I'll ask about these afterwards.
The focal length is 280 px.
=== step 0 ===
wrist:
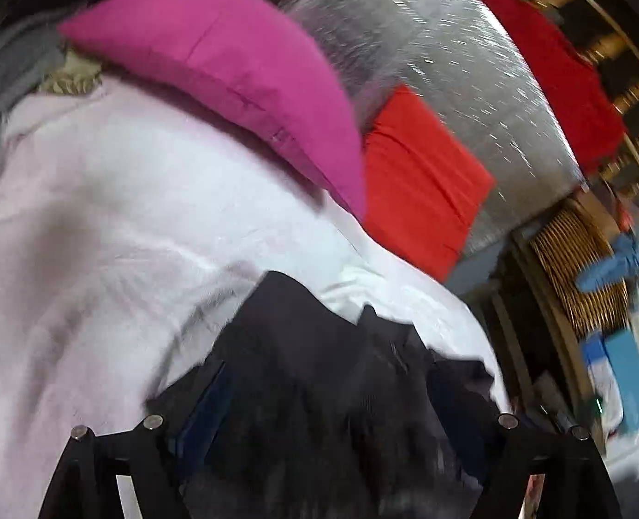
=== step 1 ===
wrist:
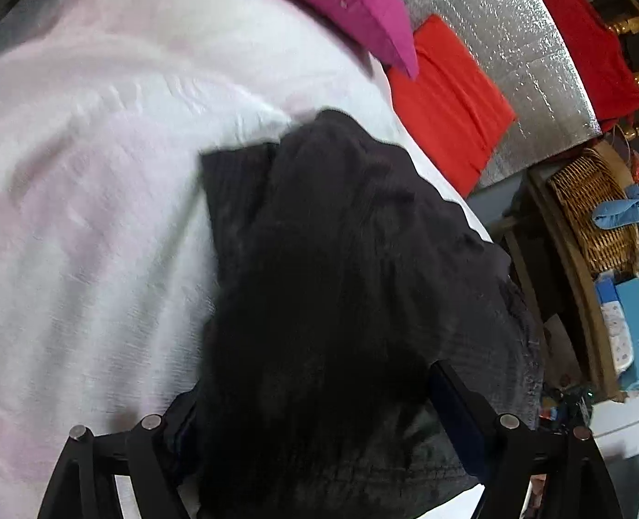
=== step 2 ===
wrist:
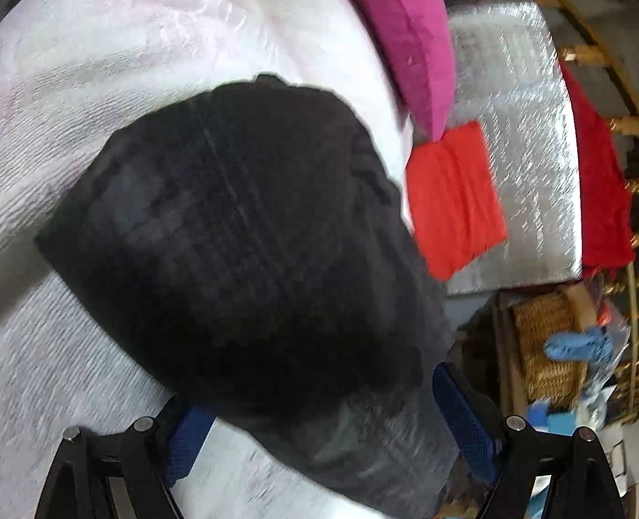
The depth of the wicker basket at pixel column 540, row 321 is 65.3 centimeters.
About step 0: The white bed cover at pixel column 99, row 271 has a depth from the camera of 18.7 centimeters.
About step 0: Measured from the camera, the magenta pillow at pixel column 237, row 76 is 21.1 centimeters away.
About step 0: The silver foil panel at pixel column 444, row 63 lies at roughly 52.7 centimeters from the camera.
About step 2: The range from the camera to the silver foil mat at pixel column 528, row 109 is 56.7 centimeters.
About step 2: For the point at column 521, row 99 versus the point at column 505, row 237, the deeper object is the point at column 505, row 237.
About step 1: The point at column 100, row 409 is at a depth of 7.1 centimeters.
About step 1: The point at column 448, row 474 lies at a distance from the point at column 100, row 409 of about 15.0 centimeters.
